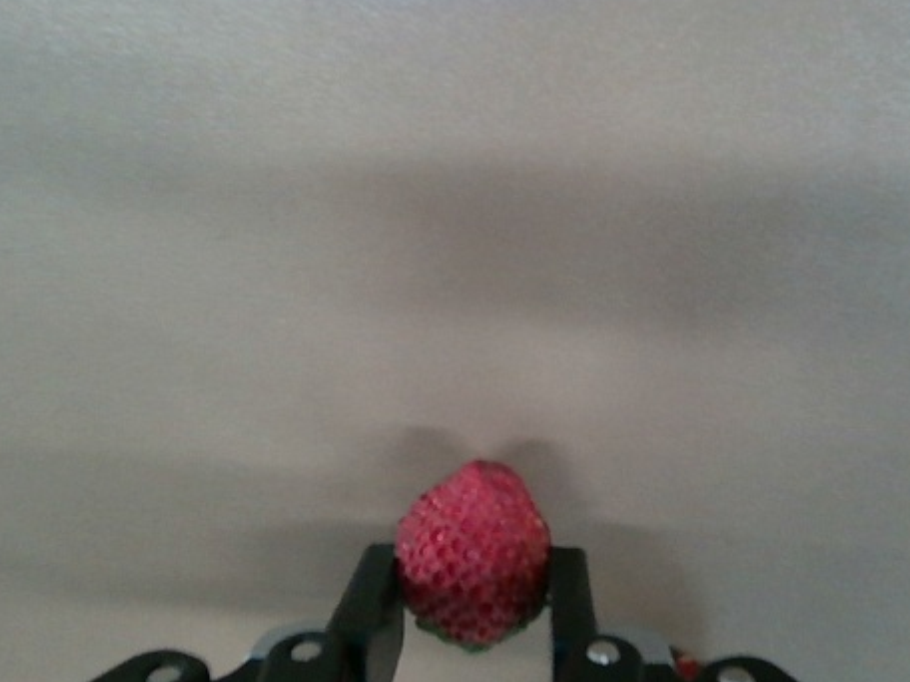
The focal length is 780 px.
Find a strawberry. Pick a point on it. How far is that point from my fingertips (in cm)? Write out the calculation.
Where the fingertips would meet: pixel (479, 593), depth ~ 16.4 cm
Strawberry: pixel (473, 539), depth ~ 14.4 cm
Forward = object depth - fingertip depth = 14.4 - 16.4 = -2.0 cm
Right of the fingertips ~ 0.0 cm
Down from the fingertips ~ -1.7 cm
Straight-line distance = sqrt(forward**2 + right**2 + down**2) = sqrt((-2.0)**2 + 0.0**2 + (-1.7)**2) = 2.6 cm
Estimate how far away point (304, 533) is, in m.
0.166
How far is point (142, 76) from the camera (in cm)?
14.0
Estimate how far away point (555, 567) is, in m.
0.146
